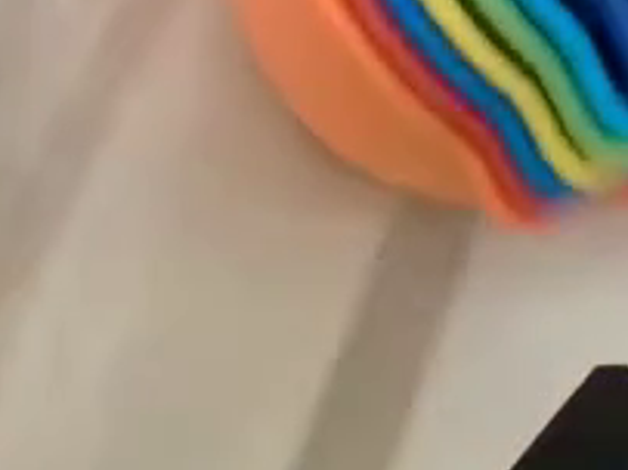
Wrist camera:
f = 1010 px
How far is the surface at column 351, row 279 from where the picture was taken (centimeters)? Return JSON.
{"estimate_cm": 16.8}
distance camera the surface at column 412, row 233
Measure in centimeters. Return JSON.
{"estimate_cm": 17.2}
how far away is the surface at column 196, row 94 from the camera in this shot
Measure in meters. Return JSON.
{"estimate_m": 0.161}
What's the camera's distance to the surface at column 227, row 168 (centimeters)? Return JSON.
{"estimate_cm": 16.2}
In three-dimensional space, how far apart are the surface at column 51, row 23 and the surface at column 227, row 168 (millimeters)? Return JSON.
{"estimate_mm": 32}
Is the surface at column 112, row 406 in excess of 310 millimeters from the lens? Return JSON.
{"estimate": false}
